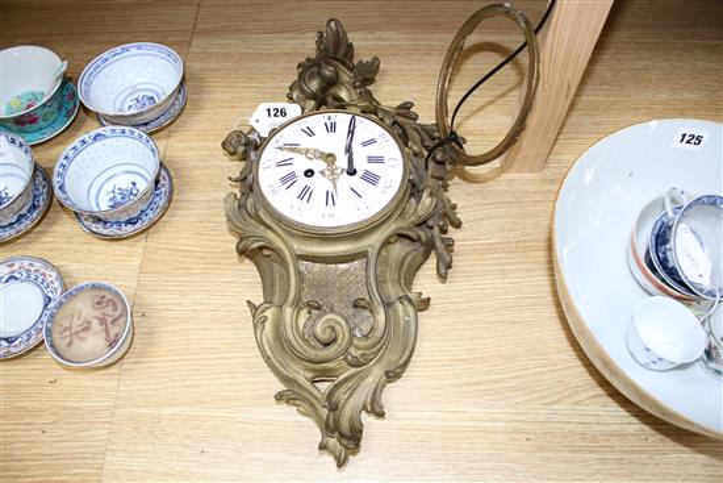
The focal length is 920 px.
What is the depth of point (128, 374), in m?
0.841
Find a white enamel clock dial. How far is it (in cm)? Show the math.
Pixel: (330, 169)
Edge pixels: (256, 174), (404, 165)
Size in pixels = √((404 − 256)² + (174 − 165)²) = 148 px
Real size ≈ 13.6 cm
Distance from the camera = focal length × real size / size in pixels = 920 × 13.6 / 148 = 84.5 cm
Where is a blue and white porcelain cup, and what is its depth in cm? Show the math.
Pixel: (667, 242)
Edge pixels: (668, 191), (669, 286)
Size in pixels = √((669 − 668)² + (286 − 191)²) = 95 px
Real size ≈ 8.1 cm
Distance from the camera = focal length × real size / size in pixels = 920 × 8.1 / 95 = 78.4 cm
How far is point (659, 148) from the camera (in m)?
0.836
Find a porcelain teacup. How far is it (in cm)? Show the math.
Pixel: (644, 255)
Edge pixels: (640, 211), (659, 294)
Size in pixels = √((659 − 640)² + (294 − 211)²) = 85 px
Real size ≈ 7.4 cm
Distance from the camera = focal length × real size / size in pixels = 920 × 7.4 / 85 = 80.1 cm
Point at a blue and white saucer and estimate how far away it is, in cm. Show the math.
Pixel: (137, 219)
Edge pixels: (93, 234), (172, 190)
Size in pixels = √((172 − 93)² + (234 − 190)²) = 90 px
Real size ≈ 8.9 cm
Distance from the camera = focal length × real size / size in pixels = 920 × 8.9 / 90 = 91.0 cm
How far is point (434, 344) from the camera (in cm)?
84.3
